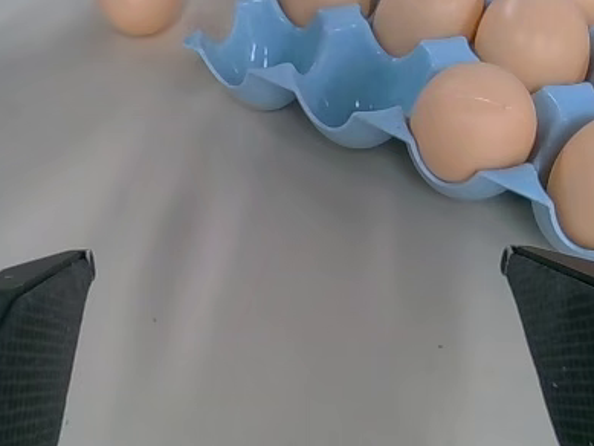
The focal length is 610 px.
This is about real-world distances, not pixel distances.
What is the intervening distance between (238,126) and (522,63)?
0.358 ft

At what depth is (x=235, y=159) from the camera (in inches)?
9.14

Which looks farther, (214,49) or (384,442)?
(214,49)

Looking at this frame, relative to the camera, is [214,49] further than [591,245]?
Yes

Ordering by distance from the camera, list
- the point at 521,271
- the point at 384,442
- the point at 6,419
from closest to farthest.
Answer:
the point at 6,419, the point at 521,271, the point at 384,442

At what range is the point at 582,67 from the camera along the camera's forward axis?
21.8 centimetres

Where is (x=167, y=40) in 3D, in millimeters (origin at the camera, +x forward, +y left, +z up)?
(284, 62, 87)

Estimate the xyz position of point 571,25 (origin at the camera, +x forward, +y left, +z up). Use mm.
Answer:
(213, -96, 69)

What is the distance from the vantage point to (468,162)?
0.19m

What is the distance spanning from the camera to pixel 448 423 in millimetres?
164

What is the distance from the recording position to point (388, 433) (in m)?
0.16

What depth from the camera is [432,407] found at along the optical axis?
0.549 feet

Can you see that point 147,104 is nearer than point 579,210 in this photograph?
No

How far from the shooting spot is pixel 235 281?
193 millimetres

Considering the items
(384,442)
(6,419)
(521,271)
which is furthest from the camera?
(384,442)

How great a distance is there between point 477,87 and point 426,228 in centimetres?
5.2

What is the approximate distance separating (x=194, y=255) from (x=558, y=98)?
0.13m

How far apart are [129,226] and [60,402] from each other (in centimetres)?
12.6

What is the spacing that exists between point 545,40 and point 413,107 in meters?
0.06

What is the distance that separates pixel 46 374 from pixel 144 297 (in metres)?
0.11

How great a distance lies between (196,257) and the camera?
0.20 m

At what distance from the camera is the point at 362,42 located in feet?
0.77

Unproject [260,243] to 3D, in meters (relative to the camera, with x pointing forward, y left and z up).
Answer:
(0.204, 0.013, -0.007)
